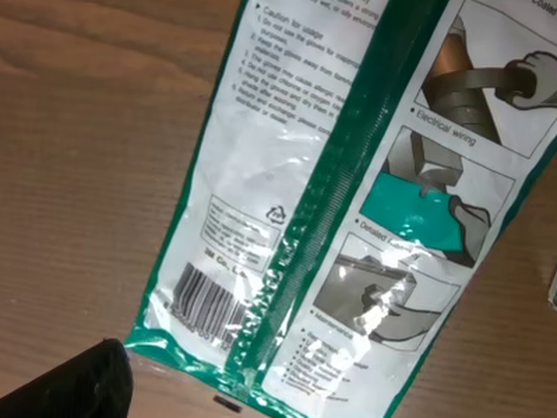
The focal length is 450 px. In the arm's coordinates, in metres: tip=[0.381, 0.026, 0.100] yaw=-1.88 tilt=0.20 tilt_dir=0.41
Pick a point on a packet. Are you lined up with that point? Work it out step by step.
Packet: at (359, 181)
Where the gripper would land: (379, 234)
Gap right in the picture ≈ -0.009 m
Gap up in the picture ≈ 0.021 m
Picture right, in the arm's axes = (cos(yaw), sin(yaw)) = (cos(-1.88), sin(-1.88)) = (-0.304, -0.953)
Picture up, in the arm's axes = (-sin(yaw), cos(yaw)) = (0.953, -0.304)
Move = gap right * picture right + gap up * picture up = -0.009 * (-0.304, -0.953) + 0.021 * (0.953, -0.304) = (0.023, 0.002) m
Target = tip + move = (0.381, 0.026) + (0.023, 0.002) = (0.404, 0.028) m
Length of the move = sqrt(0.023^2 + 0.002^2) = 0.023 m
Lined up (within 0.02 m)? 0.023 >= 0.02, so no
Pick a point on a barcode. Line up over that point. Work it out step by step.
Barcode: at (207, 308)
Where the gripper would land: (379, 234)
Gap right in the picture ≈ -0.080 m
Gap up in the picture ≈ -0.043 m
Picture right, in the arm's axes = (cos(yaw), sin(yaw)) = (cos(-1.88), sin(-1.88)) = (-0.304, -0.953)
Picture up, in the arm's axes = (-sin(yaw), cos(yaw)) = (0.953, -0.304)
Move = gap right * picture right + gap up * picture up = -0.080 * (-0.304, -0.953) + (-0.043) * (0.953, -0.304) = (-0.017, 0.089) m
Target = tip + move = (0.381, 0.026) + (-0.017, 0.089) = (0.364, 0.115) m
Length of the move = sqrt((-0.017)^2 + 0.089^2) = 0.091 m
Lined up already (within 0.02 m)? 0.091 >= 0.02, so no
